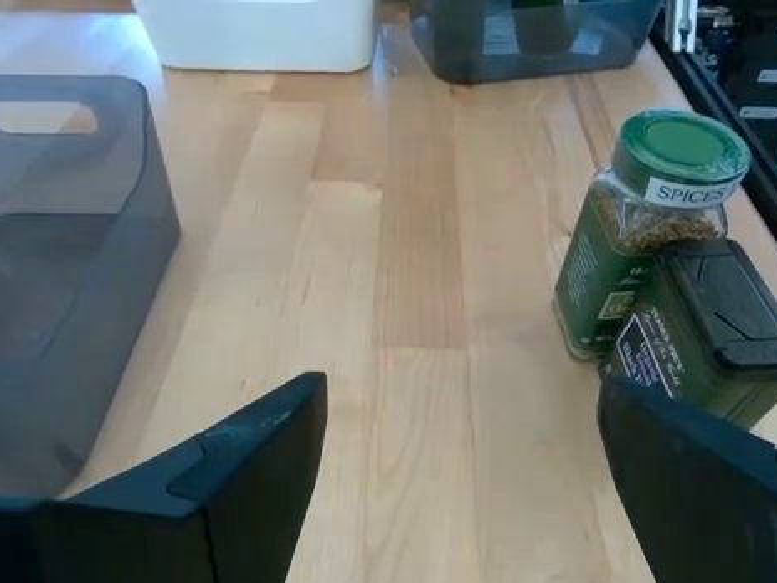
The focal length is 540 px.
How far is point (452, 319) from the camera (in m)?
0.281
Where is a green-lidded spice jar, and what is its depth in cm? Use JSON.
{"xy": [657, 195], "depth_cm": 18.9}
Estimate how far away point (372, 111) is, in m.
0.414
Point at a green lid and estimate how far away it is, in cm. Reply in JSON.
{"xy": [684, 158], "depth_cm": 18.8}
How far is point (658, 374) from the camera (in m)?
0.202
